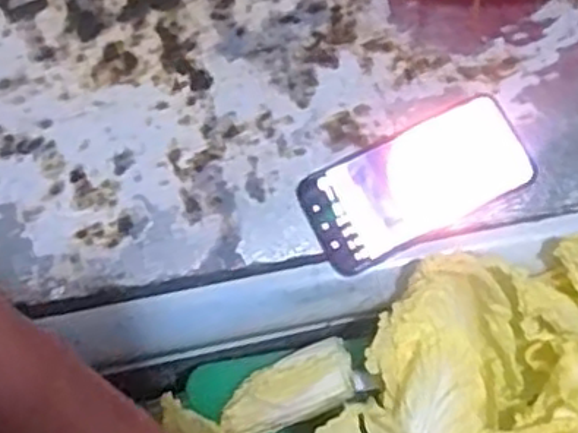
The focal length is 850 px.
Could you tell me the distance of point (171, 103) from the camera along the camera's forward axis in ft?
2.14

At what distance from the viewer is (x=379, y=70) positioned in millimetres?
645

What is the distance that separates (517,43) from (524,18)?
2.2 cm

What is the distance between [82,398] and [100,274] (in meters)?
0.28

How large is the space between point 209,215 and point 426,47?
0.682ft

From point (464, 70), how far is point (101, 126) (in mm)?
275

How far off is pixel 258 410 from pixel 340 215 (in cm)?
15.3

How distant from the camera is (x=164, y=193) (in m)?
0.63

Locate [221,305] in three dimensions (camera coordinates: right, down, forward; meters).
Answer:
(-0.046, 0.064, 0.612)

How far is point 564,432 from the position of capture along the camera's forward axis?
0.55 metres

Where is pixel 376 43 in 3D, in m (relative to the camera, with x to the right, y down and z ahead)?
(0.069, -0.131, 0.652)

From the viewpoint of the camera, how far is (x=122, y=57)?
667mm

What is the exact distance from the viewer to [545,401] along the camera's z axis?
1.825 ft

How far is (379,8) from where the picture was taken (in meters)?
0.66

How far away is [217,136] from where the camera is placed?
0.64 metres

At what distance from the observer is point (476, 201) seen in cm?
60.1

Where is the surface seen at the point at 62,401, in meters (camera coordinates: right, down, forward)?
(-0.088, 0.073, 0.341)

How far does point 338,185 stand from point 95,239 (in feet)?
0.59
